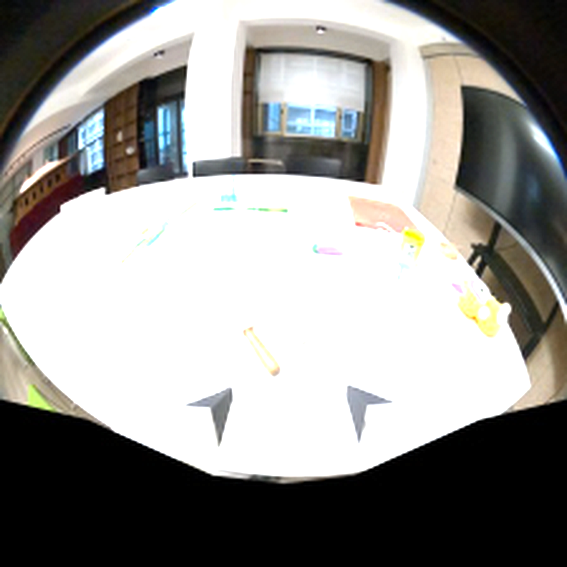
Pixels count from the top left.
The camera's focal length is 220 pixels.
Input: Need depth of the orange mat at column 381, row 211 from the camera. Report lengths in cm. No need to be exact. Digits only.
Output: 87
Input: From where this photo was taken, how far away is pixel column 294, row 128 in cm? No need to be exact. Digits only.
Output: 382
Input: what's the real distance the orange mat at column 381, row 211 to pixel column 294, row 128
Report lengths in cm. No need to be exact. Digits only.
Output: 423
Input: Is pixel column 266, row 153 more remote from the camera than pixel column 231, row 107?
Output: Yes
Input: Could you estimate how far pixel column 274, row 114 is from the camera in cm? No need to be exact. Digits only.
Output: 367
